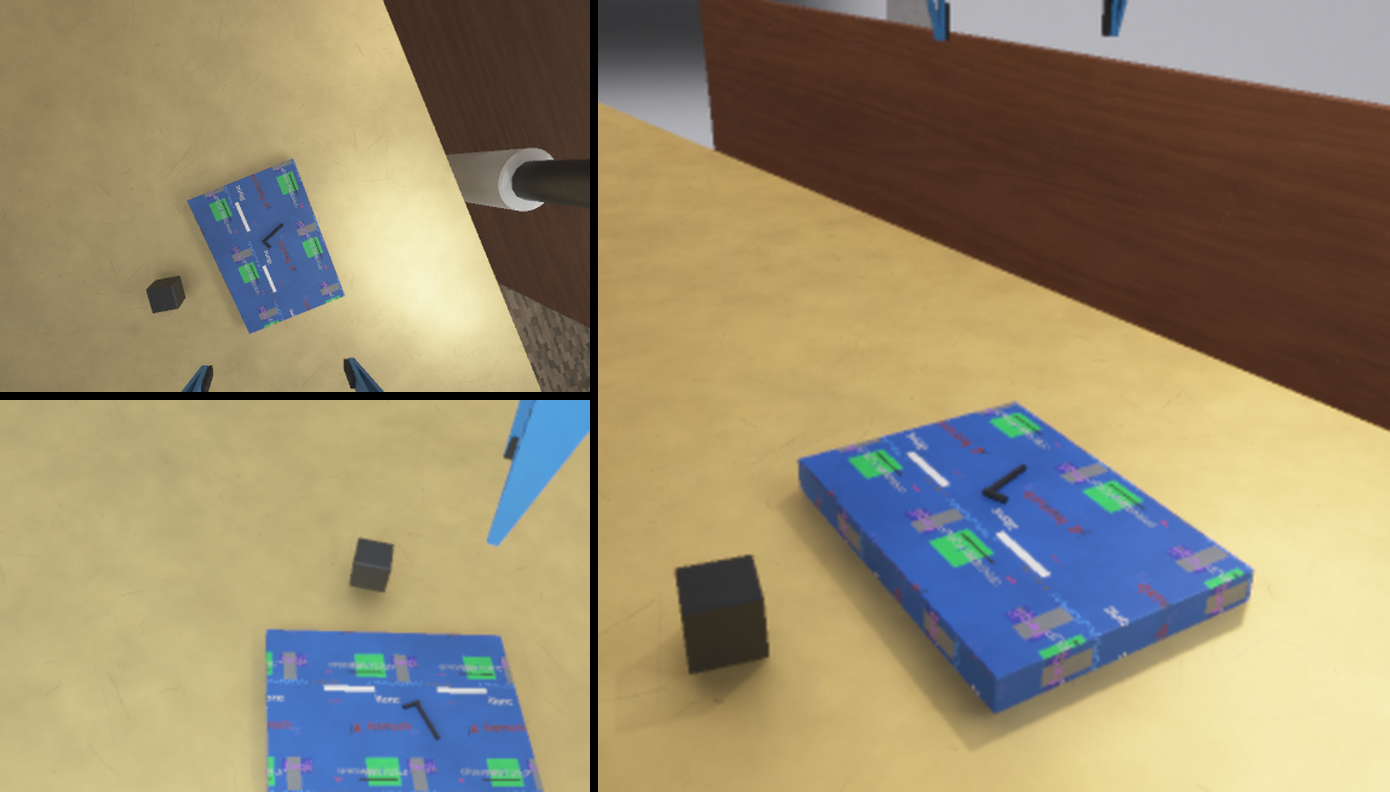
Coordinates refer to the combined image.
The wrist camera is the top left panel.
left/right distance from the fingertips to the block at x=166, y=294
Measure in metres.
0.146 metres left.
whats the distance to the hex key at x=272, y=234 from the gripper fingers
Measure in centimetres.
Looks like 23.2 centimetres.
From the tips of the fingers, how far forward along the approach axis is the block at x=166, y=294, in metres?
About 0.220 metres.
